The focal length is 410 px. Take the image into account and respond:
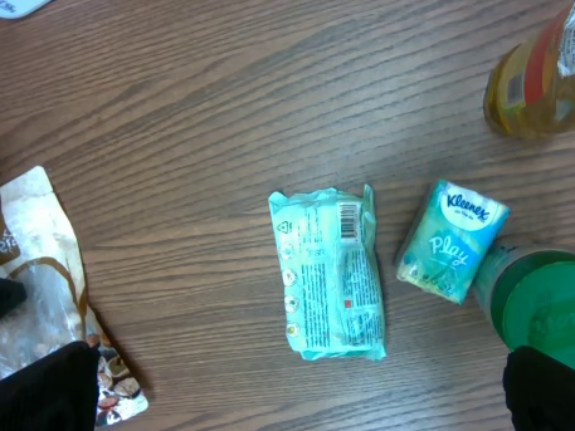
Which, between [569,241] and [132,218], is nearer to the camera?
[569,241]

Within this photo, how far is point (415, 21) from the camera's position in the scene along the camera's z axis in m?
0.280

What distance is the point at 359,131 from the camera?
0.978 feet

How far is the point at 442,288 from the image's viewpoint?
272 mm

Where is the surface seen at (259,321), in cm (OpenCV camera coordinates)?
(-2.2, 8.6, 33.4)

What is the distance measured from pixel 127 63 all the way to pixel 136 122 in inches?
1.85

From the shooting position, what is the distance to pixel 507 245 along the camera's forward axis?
263 mm

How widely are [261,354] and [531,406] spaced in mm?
277

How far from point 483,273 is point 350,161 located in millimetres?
121

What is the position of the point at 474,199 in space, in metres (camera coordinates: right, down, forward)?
(0.123, -0.011, 0.260)

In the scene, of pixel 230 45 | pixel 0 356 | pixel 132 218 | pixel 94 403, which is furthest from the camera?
pixel 0 356

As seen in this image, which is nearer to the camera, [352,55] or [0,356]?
[352,55]

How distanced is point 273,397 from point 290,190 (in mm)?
174

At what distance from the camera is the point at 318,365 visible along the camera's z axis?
327 mm

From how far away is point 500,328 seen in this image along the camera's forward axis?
0.718ft

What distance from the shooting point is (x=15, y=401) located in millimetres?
72

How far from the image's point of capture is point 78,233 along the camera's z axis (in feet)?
1.187

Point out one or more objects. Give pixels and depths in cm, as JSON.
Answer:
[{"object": "bag", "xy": [32, 280], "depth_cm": 37.6}]
